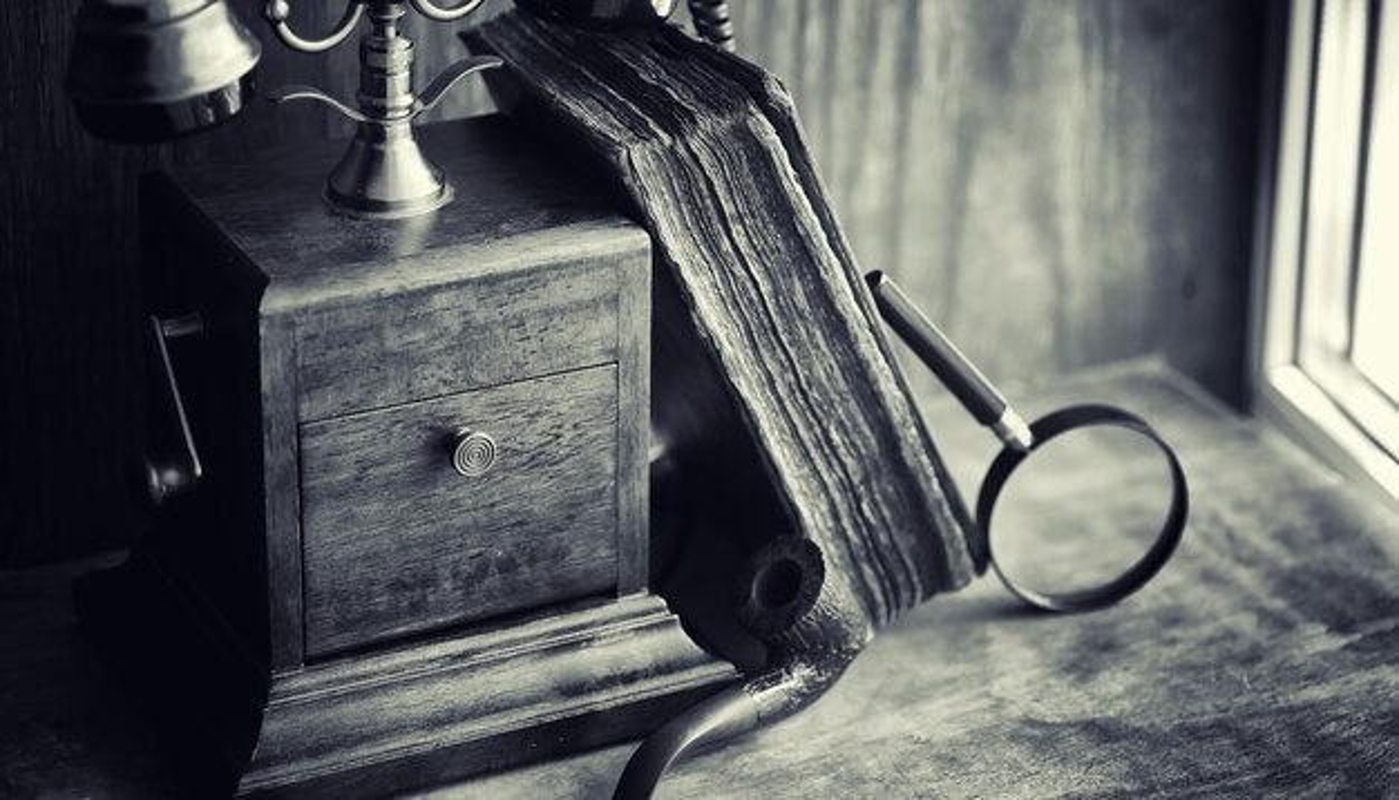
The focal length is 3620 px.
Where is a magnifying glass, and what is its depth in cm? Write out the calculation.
Pixel: (1058, 486)
Edges: (865, 280), (1147, 579)
Apparent size = sqrt((1147 - 865)^2 + (579 - 280)^2) = 411 px
Real size: about 15.1 cm
Distance = focal length * real size / apparent size = 3620 * 15.1 / 411 = 133.0 cm
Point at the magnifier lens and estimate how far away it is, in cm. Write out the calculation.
Pixel: (1082, 510)
Edges: (1002, 573), (1158, 448)
Apparent size = sqrt((1158 - 1002)^2 + (573 - 448)^2) = 200 px
Real size: about 7.5 cm
Distance = focal length * real size / apparent size = 3620 * 7.5 / 200 = 135.8 cm
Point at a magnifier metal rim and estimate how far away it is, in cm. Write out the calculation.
Pixel: (1140, 566)
Edges: (1013, 593), (1152, 427)
Apparent size = sqrt((1152 - 1013)^2 + (593 - 427)^2) = 217 px
Real size: about 7.6 cm
Distance = focal length * real size / apparent size = 3620 * 7.6 / 217 = 126.8 cm
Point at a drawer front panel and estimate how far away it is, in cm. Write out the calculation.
Pixel: (452, 517)
Edges: (305, 568), (615, 448)
Apparent size = sqrt((615 - 305)^2 + (568 - 448)^2) = 332 px
Real size: about 10.5 cm
Distance = focal length * real size / apparent size = 3620 * 10.5 / 332 = 114.5 cm
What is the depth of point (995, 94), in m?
1.392
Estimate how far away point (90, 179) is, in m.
1.229
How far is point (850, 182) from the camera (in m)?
1.377
